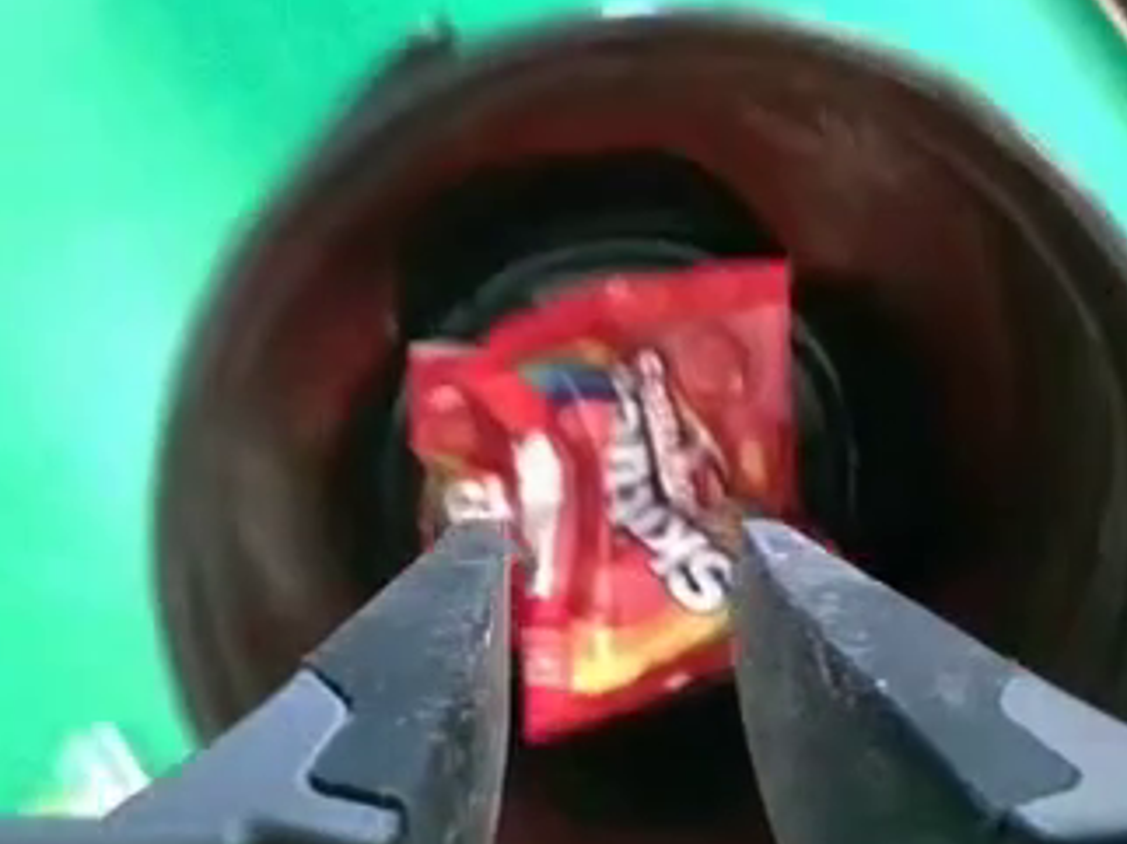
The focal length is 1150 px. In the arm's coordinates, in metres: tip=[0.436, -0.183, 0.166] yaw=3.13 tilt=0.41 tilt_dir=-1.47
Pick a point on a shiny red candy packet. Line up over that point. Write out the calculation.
Shiny red candy packet: at (603, 422)
Spot straight below the gripper: (620, 514)
Offset right in the image ≈ -0.004 m
Offset up in the image ≈ 0.019 m
Image right, in the arm's axes = (cos(yaw), sin(yaw)) = (cos(3.13), sin(3.13)) = (-1.000, 0.012)
Image up, in the arm's axes = (-sin(yaw), cos(yaw)) = (-0.012, -1.000)
Move = offset right × image right + offset up × image up = -0.004 × (-1.000, 0.012) + 0.019 × (-0.012, -1.000) = (0.004, -0.019) m
Goal = tip + move = (0.436, -0.183) + (0.004, -0.019) = (0.440, -0.202) m
Distance to move = √(0.004² + (-0.019)²) = 0.019 m
Lined up to begin with (within 0.02 m)? 0.019 < 0.02, so yes
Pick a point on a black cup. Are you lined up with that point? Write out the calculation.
Black cup: at (565, 152)
Spot straight below the gripper: (620, 514)
Offset right in the image ≈ -0.011 m
Offset up in the image ≈ 0.066 m
Image right, in the arm's axes = (cos(yaw), sin(yaw)) = (cos(3.13), sin(3.13)) = (-1.000, 0.012)
Image up, in the arm's axes = (-sin(yaw), cos(yaw)) = (-0.012, -1.000)
Move = offset right × image right + offset up × image up = -0.011 × (-1.000, 0.012) + 0.066 × (-0.012, -1.000) = (0.010, -0.066) m
Goal = tip + move = (0.436, -0.183) + (0.010, -0.066) = (0.446, -0.249) m
Distance to move = √(0.010² + (-0.066)²) = 0.067 m
Lined up (within 0.02 m)? 0.067 ≥ 0.02, so no
